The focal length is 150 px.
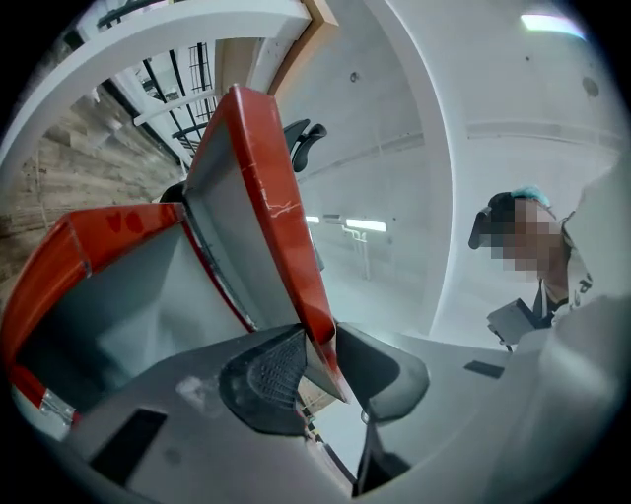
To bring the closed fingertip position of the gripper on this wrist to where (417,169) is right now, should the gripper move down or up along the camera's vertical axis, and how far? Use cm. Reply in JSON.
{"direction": "up", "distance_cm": 146.1}

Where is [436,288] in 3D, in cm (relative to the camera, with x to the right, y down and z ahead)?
(143.1, 49.5, 153.0)

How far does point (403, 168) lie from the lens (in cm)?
240.5

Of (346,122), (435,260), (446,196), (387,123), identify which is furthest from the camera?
(346,122)

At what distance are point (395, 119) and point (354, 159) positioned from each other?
136.6 centimetres

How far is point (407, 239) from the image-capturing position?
2890 millimetres

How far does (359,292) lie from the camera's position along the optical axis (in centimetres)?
345.8

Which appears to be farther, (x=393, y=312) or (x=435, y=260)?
(x=393, y=312)

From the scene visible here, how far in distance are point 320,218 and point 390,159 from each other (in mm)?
2718

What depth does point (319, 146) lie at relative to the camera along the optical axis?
409.9cm

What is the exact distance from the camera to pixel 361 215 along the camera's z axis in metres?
3.841

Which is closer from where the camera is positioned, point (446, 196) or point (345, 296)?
point (446, 196)

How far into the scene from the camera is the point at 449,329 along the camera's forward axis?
188.7 cm

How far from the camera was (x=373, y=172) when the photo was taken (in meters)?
3.014

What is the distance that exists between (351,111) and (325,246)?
14.076ft

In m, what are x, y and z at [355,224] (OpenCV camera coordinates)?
(0.854, -0.566, 3.462)

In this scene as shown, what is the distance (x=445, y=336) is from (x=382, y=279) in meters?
2.023

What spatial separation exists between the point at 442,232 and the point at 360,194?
8.700 ft

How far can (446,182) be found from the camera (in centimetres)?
104.8

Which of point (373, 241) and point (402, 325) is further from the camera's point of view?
point (373, 241)

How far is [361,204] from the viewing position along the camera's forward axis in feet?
12.163

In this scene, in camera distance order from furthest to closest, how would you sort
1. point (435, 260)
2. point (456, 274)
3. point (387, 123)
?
1. point (387, 123)
2. point (456, 274)
3. point (435, 260)

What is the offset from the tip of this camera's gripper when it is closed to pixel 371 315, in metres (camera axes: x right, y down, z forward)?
(1.044, 1.308, 2.693)

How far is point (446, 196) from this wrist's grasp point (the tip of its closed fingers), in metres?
1.624

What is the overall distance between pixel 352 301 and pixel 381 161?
10.260ft

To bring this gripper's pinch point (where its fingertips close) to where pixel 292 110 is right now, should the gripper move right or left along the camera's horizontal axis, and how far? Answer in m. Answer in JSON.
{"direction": "left", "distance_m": 0.964}

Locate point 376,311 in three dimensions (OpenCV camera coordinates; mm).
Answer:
(1174, 1306, 2855)
